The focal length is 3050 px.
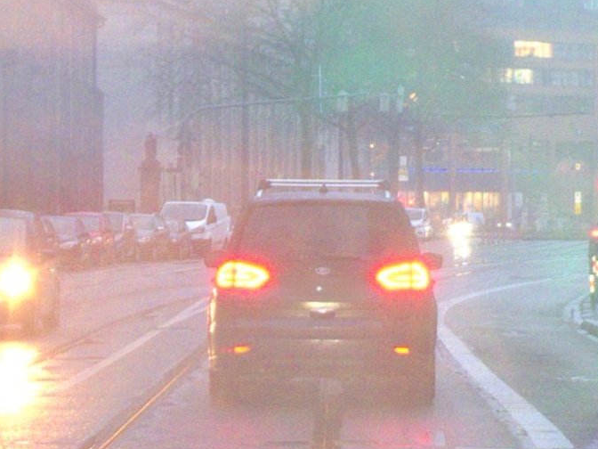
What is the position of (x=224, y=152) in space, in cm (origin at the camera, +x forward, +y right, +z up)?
(2385, -58, 56)

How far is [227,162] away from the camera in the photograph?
78.4ft

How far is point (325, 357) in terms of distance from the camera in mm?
23690

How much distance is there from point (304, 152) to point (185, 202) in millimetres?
1006

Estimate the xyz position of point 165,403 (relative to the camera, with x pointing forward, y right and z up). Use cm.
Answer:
(2377, -103, -138)

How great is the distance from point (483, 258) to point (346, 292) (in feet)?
3.61

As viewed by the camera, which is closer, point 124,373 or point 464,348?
point 464,348

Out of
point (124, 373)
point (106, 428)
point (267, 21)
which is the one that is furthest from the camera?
point (124, 373)

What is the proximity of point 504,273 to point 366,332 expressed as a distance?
119cm

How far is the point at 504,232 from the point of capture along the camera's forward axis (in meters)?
23.8

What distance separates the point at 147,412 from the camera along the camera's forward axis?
23720 millimetres

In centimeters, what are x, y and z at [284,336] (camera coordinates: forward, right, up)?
(2378, -11, -86)

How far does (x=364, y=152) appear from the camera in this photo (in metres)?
23.7

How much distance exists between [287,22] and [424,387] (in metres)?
3.01

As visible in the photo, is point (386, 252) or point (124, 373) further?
point (124, 373)

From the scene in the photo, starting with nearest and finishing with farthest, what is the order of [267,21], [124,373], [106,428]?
[106,428] < [267,21] < [124,373]

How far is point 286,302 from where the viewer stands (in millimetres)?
23793

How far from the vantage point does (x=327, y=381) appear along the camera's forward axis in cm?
2392

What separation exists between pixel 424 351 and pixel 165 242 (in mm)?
2205

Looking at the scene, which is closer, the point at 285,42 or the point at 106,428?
the point at 106,428

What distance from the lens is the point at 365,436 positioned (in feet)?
77.7

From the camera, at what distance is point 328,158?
23787 millimetres

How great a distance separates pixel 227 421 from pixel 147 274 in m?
1.30
